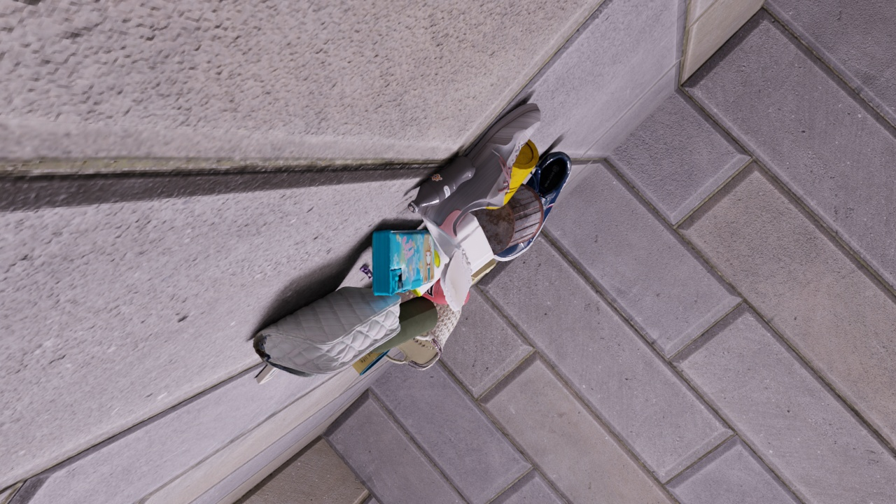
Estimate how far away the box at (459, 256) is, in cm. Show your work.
Edge pixels: (429, 218), (454, 310)
Physical size ≈ 15.2 cm
Size in pixels = √((454 - 429)² + (310 - 218)²) = 95 px
Focal length ≈ 640 px
Depth = focal length × physical size / size in pixels = 640 × 15.2 / 95 = 102.4 cm
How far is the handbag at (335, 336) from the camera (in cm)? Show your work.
Edge pixels: (268, 364), (399, 296)
Physical size ≈ 21.0 cm
Size in pixels = √((399 - 268)² + (364 - 296)²) = 148 px
Depth = focal length × physical size / size in pixels = 640 × 21.0 / 148 = 90.8 cm
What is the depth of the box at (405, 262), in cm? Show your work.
Edge pixels: (371, 264), (439, 264)
Physical size ≈ 10.6 cm
Size in pixels = 439 - 371 = 68 px
Depth = focal length × physical size / size in pixels = 640 × 10.6 / 68 = 99.8 cm
